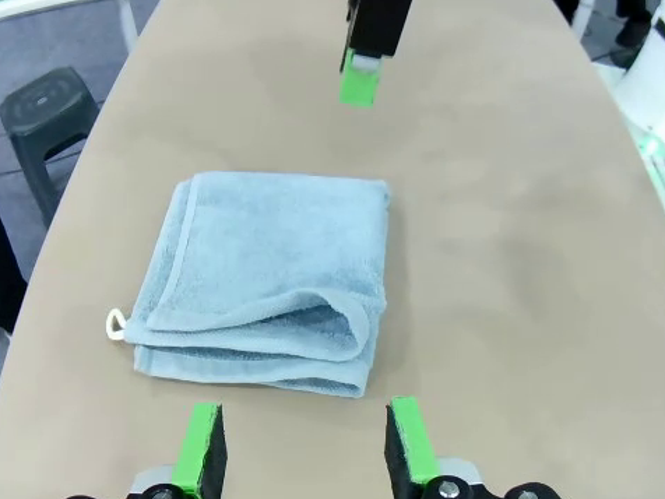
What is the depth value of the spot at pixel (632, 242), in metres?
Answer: 0.422 metres
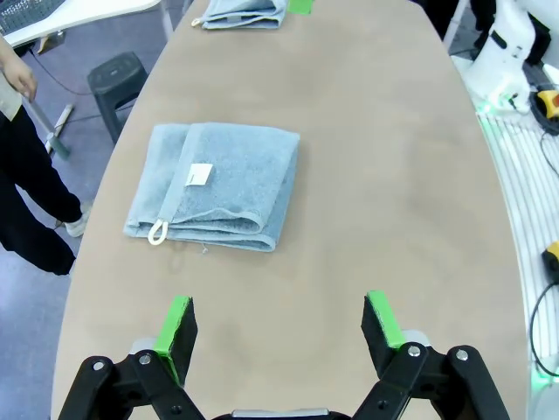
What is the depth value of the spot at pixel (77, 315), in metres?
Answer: 0.324 metres
